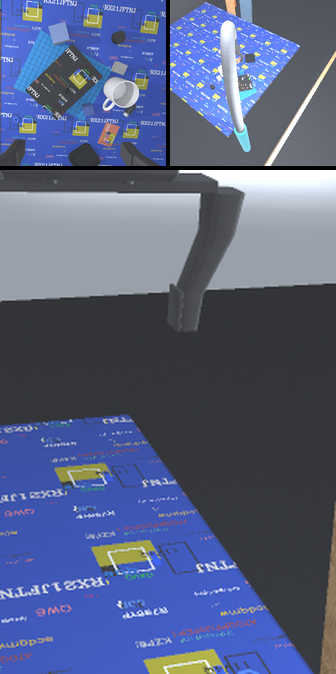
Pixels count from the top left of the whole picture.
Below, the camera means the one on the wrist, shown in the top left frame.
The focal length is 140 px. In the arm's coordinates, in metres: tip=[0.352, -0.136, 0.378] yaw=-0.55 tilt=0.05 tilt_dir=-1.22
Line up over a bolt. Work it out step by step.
Bolt: pixel (67, 89)
Going straight down, the gripper lands at: (65, 85)
Error right in the picture ≈ 0.007 m
Error up in the picture ≈ -0.010 m
Picture right, in the arm's axes = (cos(yaw), sin(yaw)) = (cos(-0.55), sin(-0.55)) = (0.853, -0.523)
Picture up, in the arm's axes = (-sin(yaw), cos(yaw)) = (0.523, 0.853)
Move = error right * picture right + error up * picture up = 0.007 * (0.853, -0.523) + (-0.010) * (0.523, 0.853) = (0.001, -0.012) m
Goal = tip + move = (0.352, -0.136) + (0.001, -0.012) = (0.353, -0.148) m
Length of the move = sqrt(0.001^2 + (-0.012)^2) = 0.012 m
Lined up to begin with (within 0.02 m)? 0.012 < 0.02, so yes
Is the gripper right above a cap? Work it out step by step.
Cap: pixel (118, 37)
Going straight down, the gripper lands at: (65, 85)
Error right in the picture ≈ 0.158 m
Error up in the picture ≈ 0.153 m
Picture right, in the arm's axes = (cos(yaw), sin(yaw)) = (cos(-0.55), sin(-0.55)) = (0.853, -0.523)
Picture up, in the arm's axes = (-sin(yaw), cos(yaw)) = (0.523, 0.853)
Move = error right * picture right + error up * picture up = 0.158 * (0.853, -0.523) + 0.153 * (0.523, 0.853) = (0.215, 0.048) m
Goal = tip + move = (0.352, -0.136) + (0.215, 0.048) = (0.567, -0.088) m
Length of the move = sqrt(0.215^2 + 0.048^2) = 0.220 m
Lined up (within 0.02 m)? 0.220 >= 0.02, so no
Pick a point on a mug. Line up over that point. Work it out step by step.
Mug: pixel (120, 93)
Going straight down, the gripper lands at: (65, 85)
Error right in the picture ≈ 0.193 m
Error up in the picture ≈ -0.025 m
Picture right, in the arm's axes = (cos(yaw), sin(yaw)) = (cos(-0.55), sin(-0.55)) = (0.853, -0.523)
Picture up, in the arm's axes = (-sin(yaw), cos(yaw)) = (0.523, 0.853)
Move = error right * picture right + error up * picture up = 0.193 * (0.853, -0.523) + (-0.025) * (0.523, 0.853) = (0.152, -0.122) m
Goal = tip + move = (0.352, -0.136) + (0.152, -0.122) = (0.504, -0.258) m
Length of the move = sqrt(0.152^2 + (-0.122)^2) = 0.195 m
Lined up to begin with (within 0.02 m)? 0.195 >= 0.02, so no
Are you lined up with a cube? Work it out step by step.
Cube: pixel (59, 33)
Going straight down, the gripper lands at: (65, 85)
Error right in the picture ≈ -0.022 m
Error up in the picture ≈ 0.153 m
Picture right, in the arm's axes = (cos(yaw), sin(yaw)) = (cos(-0.55), sin(-0.55)) = (0.853, -0.523)
Picture up, in the arm's axes = (-sin(yaw), cos(yaw)) = (0.523, 0.853)
Move = error right * picture right + error up * picture up = -0.022 * (0.853, -0.523) + 0.153 * (0.523, 0.853) = (0.061, 0.142) m
Goal = tip + move = (0.352, -0.136) + (0.061, 0.142) = (0.413, 0.006) m
Length of the move = sqrt(0.061^2 + 0.142^2) = 0.155 m
Lined up (within 0.02 m)? 0.155 >= 0.02, so no
